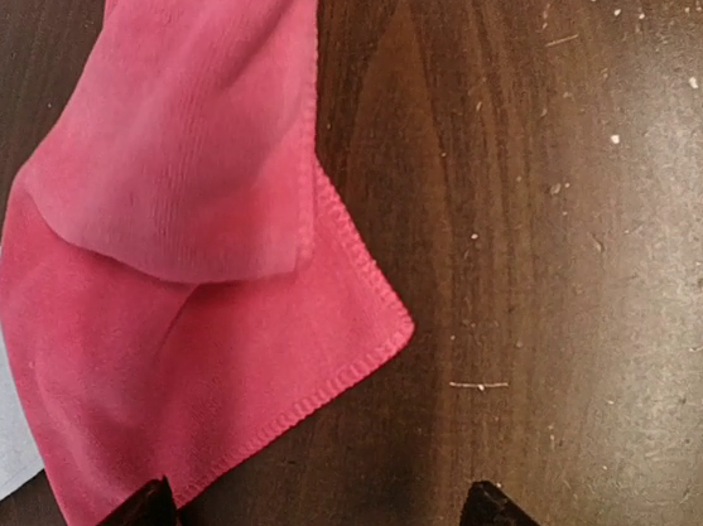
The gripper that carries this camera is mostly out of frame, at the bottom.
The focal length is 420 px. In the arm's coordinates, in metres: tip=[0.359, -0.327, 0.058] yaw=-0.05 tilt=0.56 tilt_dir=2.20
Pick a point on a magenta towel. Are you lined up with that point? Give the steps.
Magenta towel: pixel (194, 295)
Spot straight below the gripper: (368, 447)
Offset right in the picture ≈ -0.058 m
Offset up in the picture ≈ 0.051 m
Picture right, in the arm's axes = (cos(yaw), sin(yaw)) = (cos(-0.05), sin(-0.05)) = (0.999, -0.050)
Picture up, in the arm's axes = (-sin(yaw), cos(yaw)) = (0.050, 0.999)
Move = offset right * picture right + offset up * picture up = -0.058 * (0.999, -0.050) + 0.051 * (0.050, 0.999) = (-0.055, 0.054) m
Goal = tip + move = (0.359, -0.327) + (-0.055, 0.054) = (0.304, -0.273) m
Length of the move = sqrt((-0.055)^2 + 0.054^2) = 0.077 m
Lined up (within 0.02 m)? 0.077 >= 0.02, so no
